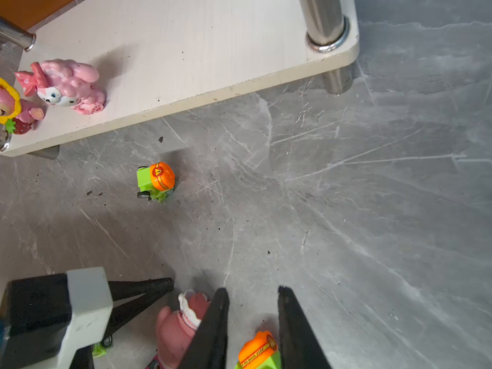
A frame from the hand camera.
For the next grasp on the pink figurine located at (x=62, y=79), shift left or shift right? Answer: Left.
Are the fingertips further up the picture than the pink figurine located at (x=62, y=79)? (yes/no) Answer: No.
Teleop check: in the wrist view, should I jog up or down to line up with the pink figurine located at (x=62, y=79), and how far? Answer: Up: 0.048 metres.
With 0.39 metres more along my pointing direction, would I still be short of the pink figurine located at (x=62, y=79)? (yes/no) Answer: No.
